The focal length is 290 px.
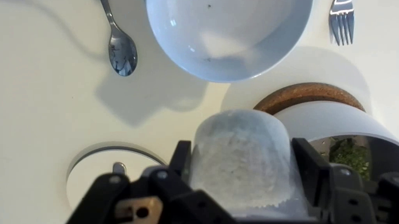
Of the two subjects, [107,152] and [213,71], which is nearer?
[213,71]

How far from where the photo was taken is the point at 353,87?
40.5 cm

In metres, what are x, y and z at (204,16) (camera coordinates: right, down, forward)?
(0.005, -0.120, 0.365)

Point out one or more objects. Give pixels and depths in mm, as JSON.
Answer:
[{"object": "pot", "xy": [328, 117], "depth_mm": 333}, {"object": "translucent cup", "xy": [242, 168], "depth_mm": 134}]

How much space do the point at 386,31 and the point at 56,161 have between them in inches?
20.61

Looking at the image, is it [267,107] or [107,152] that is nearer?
[267,107]

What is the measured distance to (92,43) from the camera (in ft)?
1.285

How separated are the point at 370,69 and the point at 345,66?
0.107 feet

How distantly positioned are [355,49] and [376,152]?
0.143m

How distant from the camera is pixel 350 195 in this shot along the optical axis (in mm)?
101

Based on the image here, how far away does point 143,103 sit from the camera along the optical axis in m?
0.426

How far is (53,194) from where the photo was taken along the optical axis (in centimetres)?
50.9

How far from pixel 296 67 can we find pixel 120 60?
0.780 ft

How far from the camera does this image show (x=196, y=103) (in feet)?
1.390

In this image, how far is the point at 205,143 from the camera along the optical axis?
15.1 centimetres

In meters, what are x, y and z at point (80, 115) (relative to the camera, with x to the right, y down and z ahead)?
(-0.185, 0.005, 0.439)

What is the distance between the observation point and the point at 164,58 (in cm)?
39.7

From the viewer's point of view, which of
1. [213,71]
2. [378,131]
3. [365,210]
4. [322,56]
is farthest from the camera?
[322,56]
